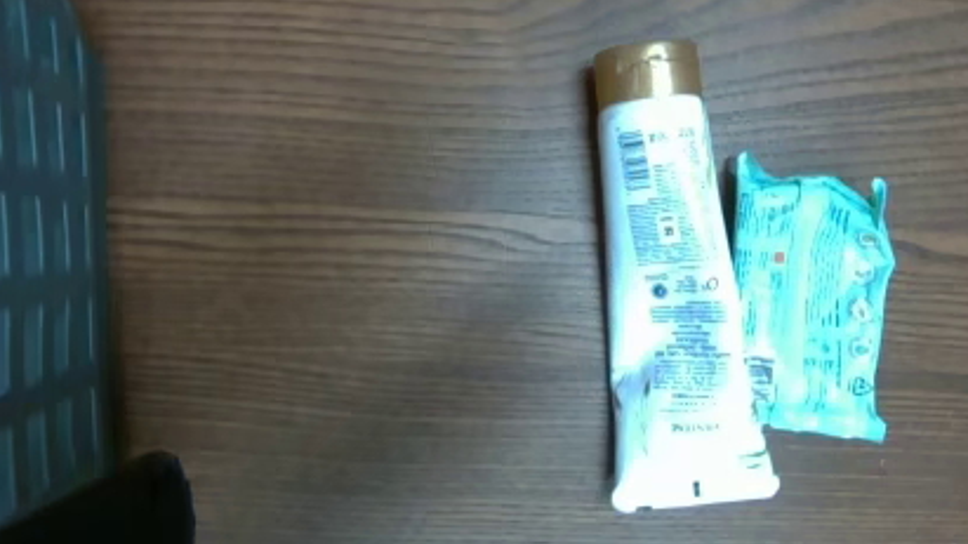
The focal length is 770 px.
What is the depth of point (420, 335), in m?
0.36
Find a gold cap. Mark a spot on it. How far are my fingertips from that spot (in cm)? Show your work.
Where the fingertips would meet: at (571, 496), depth: about 9.5 cm
Gold cap: at (653, 69), depth: about 33.1 cm
Forward = object depth - fingertip depth = 33.1 - 9.5 = 23.6 cm
Right of the fingertips: about 3.3 cm
Down from the fingertips: about -10.1 cm
Total distance = sqrt(forward^2 + right^2 + down^2) = sqrt(23.6^2 + 3.3^2 + (-10.1)^2) = 25.9 cm
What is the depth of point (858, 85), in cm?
38.9
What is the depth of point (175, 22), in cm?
35.0
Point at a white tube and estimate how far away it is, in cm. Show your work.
Location: (688, 443)
Opposite edges: (650, 43), (697, 502)
Size in the image = sqrt((697 - 650)^2 + (502 - 43)^2) = 461 px
Real size: about 20.6 cm
Distance = focal length * real size / size in the image = 770 * 20.6 / 461 = 34.4 cm
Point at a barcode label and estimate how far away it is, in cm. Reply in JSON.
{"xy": [632, 142], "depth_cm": 33.2}
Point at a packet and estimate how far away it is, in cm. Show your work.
Location: (816, 262)
Opposite edges: (808, 432), (815, 178)
Size in the image = sqrt((815 - 808)^2 + (432 - 178)^2) = 254 px
Real size: about 11.9 cm
Distance = focal length * real size / size in the image = 770 * 11.9 / 254 = 36.1 cm
